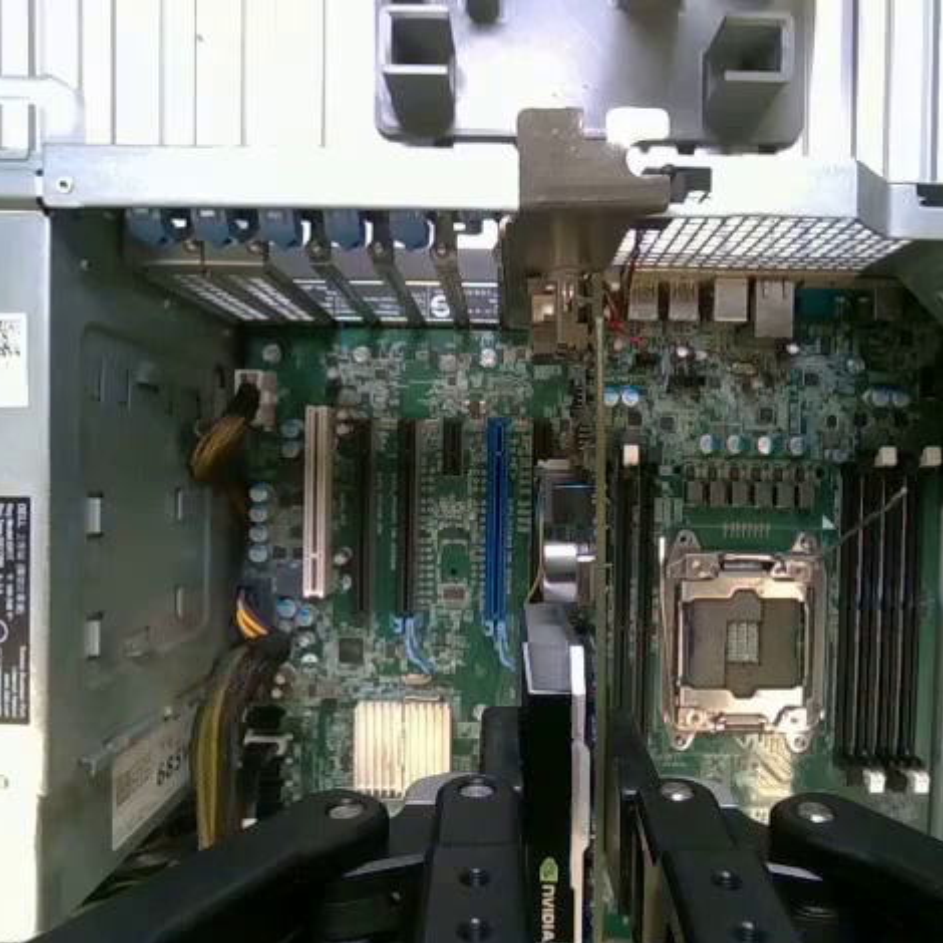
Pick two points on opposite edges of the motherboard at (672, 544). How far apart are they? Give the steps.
Actual span ≈ 31.7 cm
Opposite edges: (247, 528), (933, 555)
Apparent span = sqrt((933 - 247)^2 + (555 - 528)^2) = 687 px
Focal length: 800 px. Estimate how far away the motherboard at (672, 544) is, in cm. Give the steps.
Depth = focal length * actual span / apparent span = 800 * 31.7 / 687 = 36.9 cm
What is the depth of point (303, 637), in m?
0.365
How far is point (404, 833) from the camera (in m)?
0.111
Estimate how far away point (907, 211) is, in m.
0.229
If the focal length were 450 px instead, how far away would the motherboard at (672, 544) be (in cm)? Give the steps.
Depth = focal length * actual span / apparent span = 450 * 31.7 / 687 = 20.8 cm
